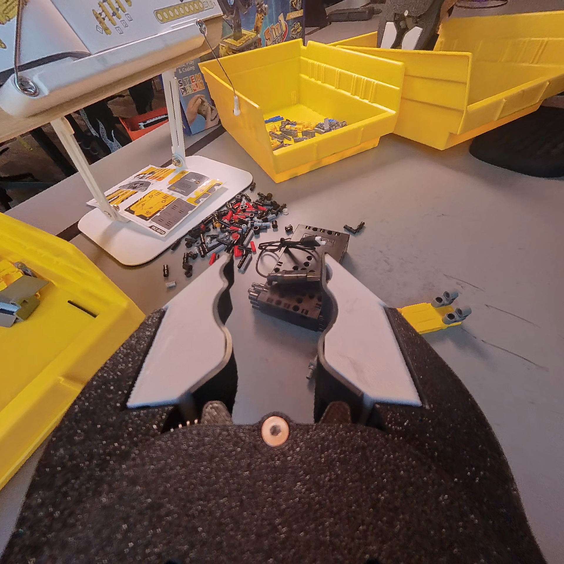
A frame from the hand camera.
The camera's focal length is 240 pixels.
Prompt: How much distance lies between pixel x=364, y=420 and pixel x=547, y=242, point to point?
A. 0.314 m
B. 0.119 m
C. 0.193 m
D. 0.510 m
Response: A. 0.314 m

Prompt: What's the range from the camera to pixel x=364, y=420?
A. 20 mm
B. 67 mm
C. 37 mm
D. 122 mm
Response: B. 67 mm

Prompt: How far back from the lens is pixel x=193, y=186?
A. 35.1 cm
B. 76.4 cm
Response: A. 35.1 cm

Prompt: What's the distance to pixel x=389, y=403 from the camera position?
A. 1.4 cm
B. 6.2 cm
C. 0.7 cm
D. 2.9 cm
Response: B. 6.2 cm

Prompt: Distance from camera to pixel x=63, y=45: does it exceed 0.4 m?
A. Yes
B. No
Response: B. No

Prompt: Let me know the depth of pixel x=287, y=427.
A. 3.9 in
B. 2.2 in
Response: B. 2.2 in

